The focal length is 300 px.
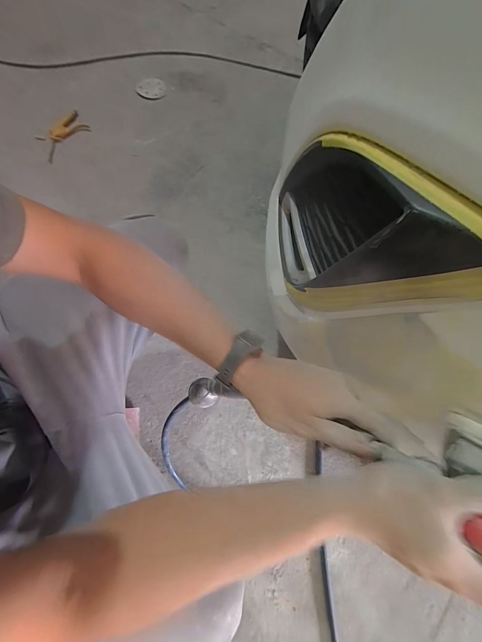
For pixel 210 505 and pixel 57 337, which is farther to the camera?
pixel 57 337

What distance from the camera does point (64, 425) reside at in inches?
15.12

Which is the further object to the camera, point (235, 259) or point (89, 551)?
point (235, 259)

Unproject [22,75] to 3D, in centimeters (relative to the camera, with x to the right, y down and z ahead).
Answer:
(-68.1, -76.5, 92.6)

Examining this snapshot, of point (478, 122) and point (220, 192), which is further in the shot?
point (220, 192)

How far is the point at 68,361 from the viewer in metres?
0.406

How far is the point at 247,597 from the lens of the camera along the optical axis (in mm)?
565

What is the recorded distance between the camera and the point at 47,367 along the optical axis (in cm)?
40.2

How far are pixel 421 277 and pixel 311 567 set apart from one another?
656 millimetres

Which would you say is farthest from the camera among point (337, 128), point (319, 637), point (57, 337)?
point (319, 637)

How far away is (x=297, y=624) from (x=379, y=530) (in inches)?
21.92

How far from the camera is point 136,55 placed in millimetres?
986

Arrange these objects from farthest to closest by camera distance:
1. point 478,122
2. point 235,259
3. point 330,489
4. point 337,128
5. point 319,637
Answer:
point 235,259 > point 319,637 > point 337,128 > point 330,489 > point 478,122

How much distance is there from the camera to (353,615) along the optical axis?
581 millimetres

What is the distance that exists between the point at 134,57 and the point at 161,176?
0.464 meters

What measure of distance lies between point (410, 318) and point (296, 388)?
0.118 m

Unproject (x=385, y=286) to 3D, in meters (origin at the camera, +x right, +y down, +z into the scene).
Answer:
(0.131, -0.031, 0.271)

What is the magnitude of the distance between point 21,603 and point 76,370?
245mm

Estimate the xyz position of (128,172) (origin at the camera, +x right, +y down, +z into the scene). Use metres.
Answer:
(-0.348, -0.460, 0.920)

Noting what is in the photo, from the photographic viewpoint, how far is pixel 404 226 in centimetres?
22.5

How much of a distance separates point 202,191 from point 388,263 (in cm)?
76.7

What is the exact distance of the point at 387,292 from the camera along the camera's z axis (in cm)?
27.2

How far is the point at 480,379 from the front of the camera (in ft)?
0.762
